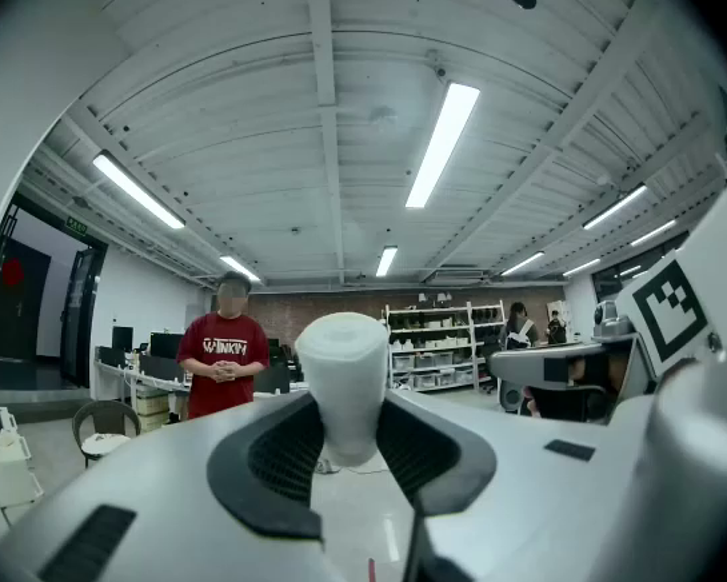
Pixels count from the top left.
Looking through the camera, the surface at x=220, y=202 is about one hundred eighty-eight centimetres away.
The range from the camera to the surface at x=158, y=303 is two hundred fifty-five centimetres.
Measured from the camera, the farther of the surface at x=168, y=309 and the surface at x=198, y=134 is the surface at x=168, y=309.
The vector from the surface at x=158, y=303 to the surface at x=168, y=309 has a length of twenty-seven centimetres.
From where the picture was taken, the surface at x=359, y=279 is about four hundred twenty centimetres away.
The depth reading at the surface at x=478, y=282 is four hundred twenty-four centimetres.
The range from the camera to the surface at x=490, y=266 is four hundred fourteen centimetres.
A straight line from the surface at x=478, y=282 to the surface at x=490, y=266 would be forty-five centimetres long.
